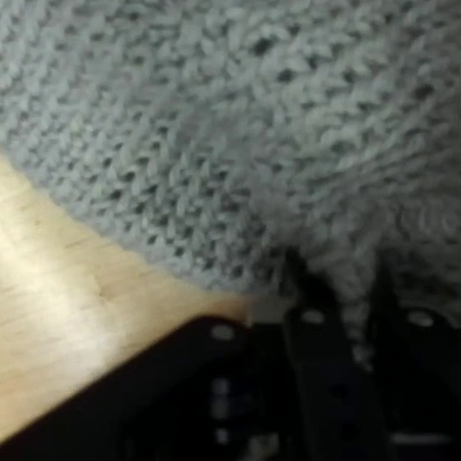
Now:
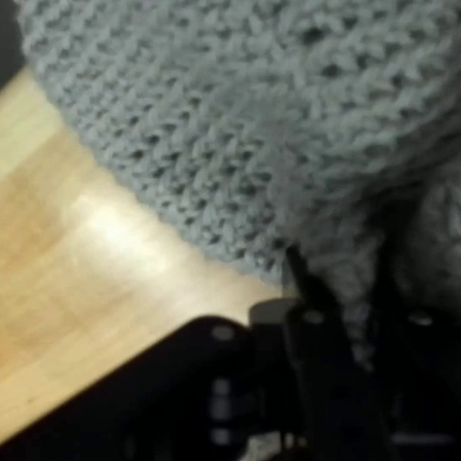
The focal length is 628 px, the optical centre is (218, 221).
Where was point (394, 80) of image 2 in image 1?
moved
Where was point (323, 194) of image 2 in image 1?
moved
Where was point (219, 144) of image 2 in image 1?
moved
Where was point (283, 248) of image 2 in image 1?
moved
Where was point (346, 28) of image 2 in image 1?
moved
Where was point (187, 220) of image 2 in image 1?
moved
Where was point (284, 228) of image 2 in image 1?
moved
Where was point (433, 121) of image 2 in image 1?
moved
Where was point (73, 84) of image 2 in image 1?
moved
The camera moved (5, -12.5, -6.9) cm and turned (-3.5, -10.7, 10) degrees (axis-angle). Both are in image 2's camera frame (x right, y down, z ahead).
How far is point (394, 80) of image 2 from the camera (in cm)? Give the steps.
Match in image 1: it moved, so can't triangulate
Depth by eye ≈ 13.7 cm
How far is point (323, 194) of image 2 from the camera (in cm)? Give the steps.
Match in image 1: it moved, so can't triangulate
Depth by eye ≈ 14.8 cm
